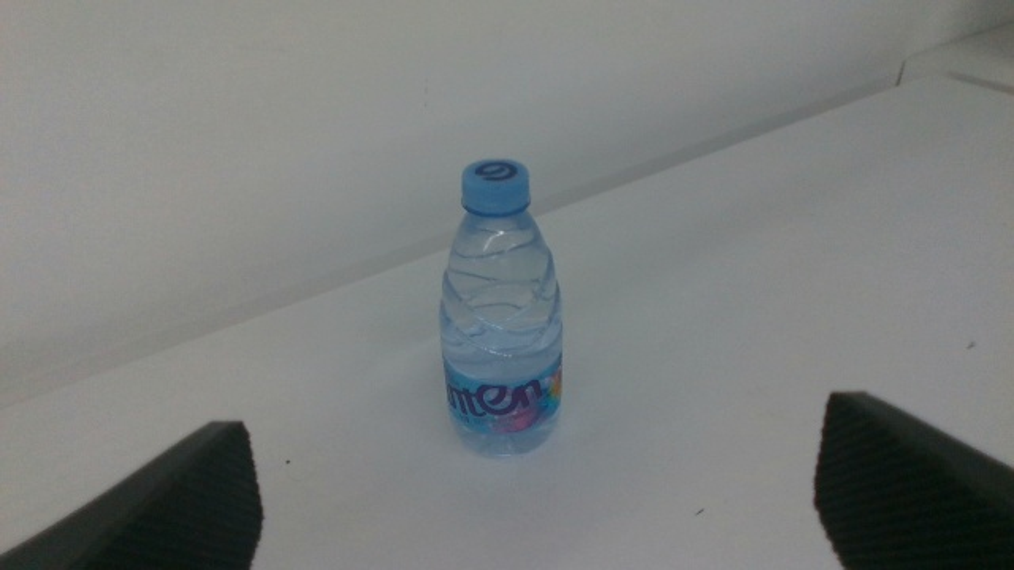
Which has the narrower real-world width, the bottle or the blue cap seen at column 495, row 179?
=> blue cap
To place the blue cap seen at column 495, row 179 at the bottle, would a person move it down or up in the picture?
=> down
